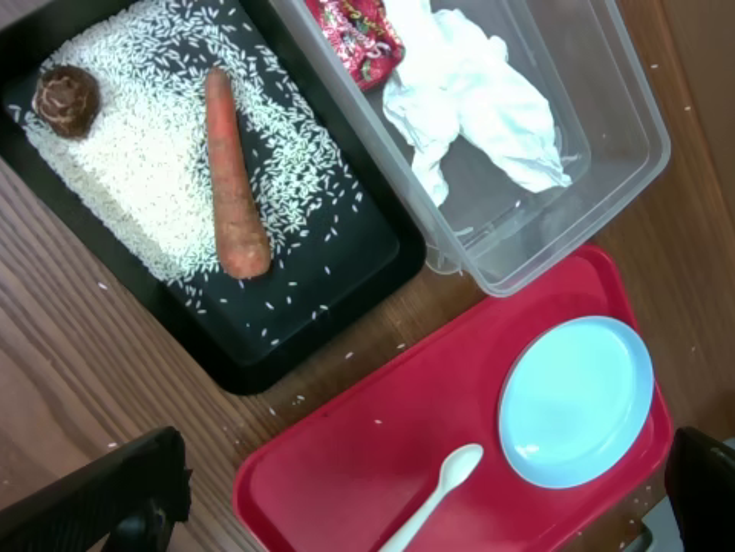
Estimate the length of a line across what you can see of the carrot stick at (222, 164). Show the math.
Real span ≈ 13.0 cm
Edge pixels: (205, 92), (250, 277)
Span in the image = √((250 − 205)² + (277 − 92)²) = 190 px
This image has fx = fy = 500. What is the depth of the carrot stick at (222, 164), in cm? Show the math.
Distance = focal length × real span / span in the image = 500 × 13.0 / 190 = 34.2 cm
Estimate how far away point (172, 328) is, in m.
0.36
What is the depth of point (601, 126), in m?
0.41
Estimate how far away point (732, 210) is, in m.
0.54
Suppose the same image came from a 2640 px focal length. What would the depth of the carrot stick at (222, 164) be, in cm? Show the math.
Distance = focal length × real span / span in the image = 2640 × 13.0 / 190 = 180.6 cm
